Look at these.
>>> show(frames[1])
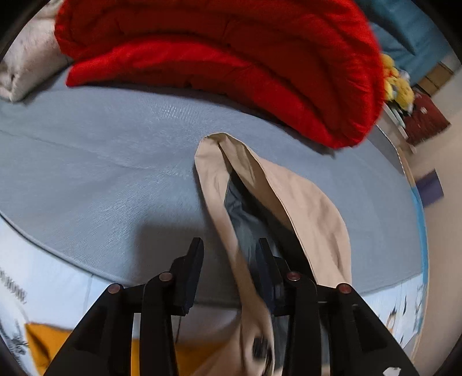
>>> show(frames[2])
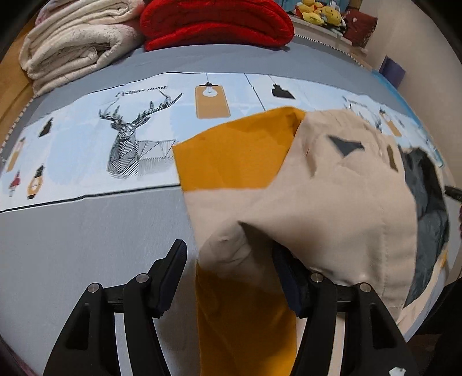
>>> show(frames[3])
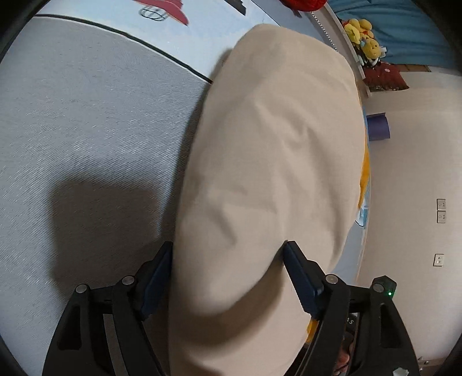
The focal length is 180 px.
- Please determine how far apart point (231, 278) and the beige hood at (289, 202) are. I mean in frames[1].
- Looks like 0.10 metres.
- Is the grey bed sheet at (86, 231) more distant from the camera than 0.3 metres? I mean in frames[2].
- no
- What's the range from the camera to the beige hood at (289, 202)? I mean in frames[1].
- It's about 0.14 metres away.
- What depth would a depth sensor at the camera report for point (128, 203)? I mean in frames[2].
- Point (128, 203) sits about 0.20 metres away.
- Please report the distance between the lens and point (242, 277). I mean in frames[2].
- I'd estimate 0.14 metres.
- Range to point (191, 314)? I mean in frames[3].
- Estimated at 0.09 metres.
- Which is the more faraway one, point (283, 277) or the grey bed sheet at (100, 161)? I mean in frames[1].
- The farther one is the grey bed sheet at (100, 161).
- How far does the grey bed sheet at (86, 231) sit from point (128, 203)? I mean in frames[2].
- They're about 0.08 metres apart.
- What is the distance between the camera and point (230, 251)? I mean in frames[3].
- I'd estimate 0.09 metres.
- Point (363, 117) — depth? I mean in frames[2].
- About 0.36 metres from the camera.
